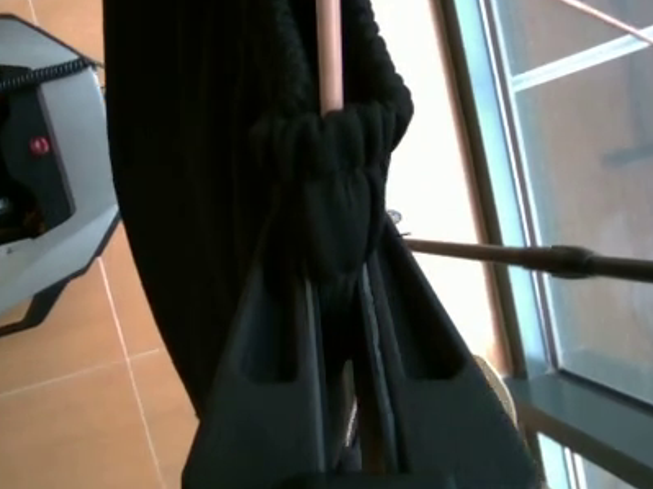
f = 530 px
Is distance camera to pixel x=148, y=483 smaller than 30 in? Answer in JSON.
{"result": false}
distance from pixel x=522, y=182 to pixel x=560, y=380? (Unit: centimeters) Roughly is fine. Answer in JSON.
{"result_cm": 53}
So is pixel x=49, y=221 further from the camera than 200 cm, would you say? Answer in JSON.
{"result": false}
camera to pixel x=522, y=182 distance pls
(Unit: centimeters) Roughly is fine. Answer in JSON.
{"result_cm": 146}
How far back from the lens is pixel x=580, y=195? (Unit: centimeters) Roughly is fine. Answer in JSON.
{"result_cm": 145}
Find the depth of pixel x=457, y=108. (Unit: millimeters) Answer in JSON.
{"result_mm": 1394}
